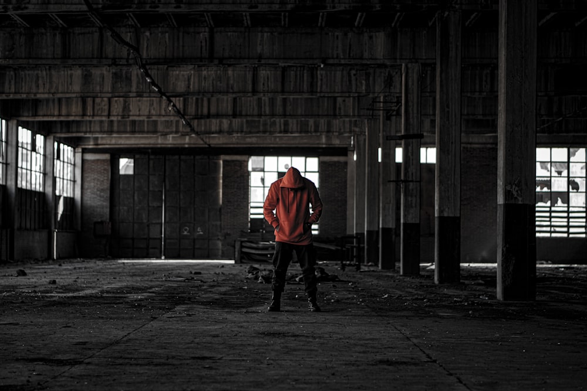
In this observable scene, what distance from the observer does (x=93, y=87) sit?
2359cm

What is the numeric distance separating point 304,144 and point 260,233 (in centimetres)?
529

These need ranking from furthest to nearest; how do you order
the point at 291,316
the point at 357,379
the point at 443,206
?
1. the point at 443,206
2. the point at 291,316
3. the point at 357,379

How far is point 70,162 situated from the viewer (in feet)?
128

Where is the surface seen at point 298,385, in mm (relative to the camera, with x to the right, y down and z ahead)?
(33, 1240, 4863)

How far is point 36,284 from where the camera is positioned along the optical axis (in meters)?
16.4

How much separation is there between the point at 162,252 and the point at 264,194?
636 cm

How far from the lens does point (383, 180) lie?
25.9m

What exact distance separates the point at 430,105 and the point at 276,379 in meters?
23.0

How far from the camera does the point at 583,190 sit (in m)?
37.8

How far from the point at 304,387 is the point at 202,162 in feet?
118

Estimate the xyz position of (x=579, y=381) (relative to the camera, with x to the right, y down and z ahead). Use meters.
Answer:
(1.96, 1.28, 5.12)

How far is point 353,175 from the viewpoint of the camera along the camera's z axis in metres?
39.2

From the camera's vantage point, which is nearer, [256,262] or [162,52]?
[162,52]

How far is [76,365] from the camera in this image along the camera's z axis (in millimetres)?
5578

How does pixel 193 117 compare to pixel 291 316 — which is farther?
pixel 193 117

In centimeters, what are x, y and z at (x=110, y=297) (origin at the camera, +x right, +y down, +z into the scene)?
(-312, 174, 1271)

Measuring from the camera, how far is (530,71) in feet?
40.2

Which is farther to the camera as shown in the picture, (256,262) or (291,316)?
(256,262)

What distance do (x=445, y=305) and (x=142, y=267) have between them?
19.0 meters

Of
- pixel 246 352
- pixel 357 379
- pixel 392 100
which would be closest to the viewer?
pixel 357 379

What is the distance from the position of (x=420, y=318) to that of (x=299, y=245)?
71.3 inches

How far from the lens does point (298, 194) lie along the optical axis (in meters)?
9.89
